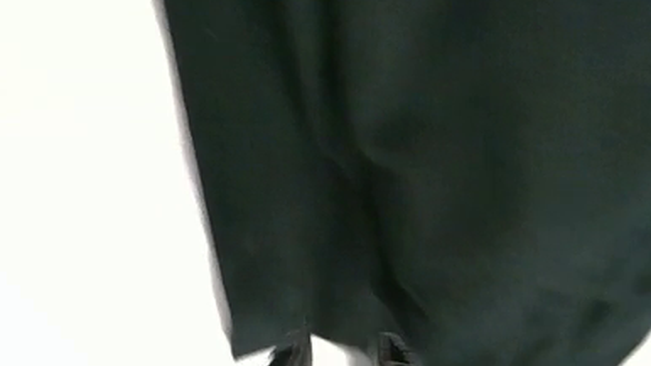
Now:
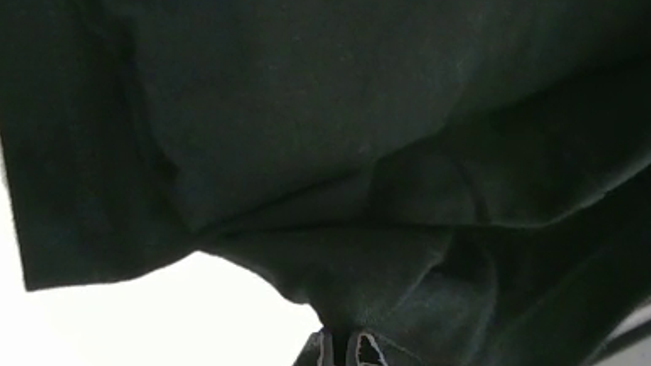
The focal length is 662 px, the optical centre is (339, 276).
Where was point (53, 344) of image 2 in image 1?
out of view
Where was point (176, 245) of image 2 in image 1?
hidden
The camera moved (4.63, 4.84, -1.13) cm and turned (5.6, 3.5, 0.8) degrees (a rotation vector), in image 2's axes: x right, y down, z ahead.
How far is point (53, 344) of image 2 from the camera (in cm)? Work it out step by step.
Match in image 1: out of view, so can't triangulate
Depth by eye ≈ 21.6 cm
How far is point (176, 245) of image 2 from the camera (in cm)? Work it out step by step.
Match in image 1: hidden, so can't triangulate
Depth by eye ≈ 18.3 cm
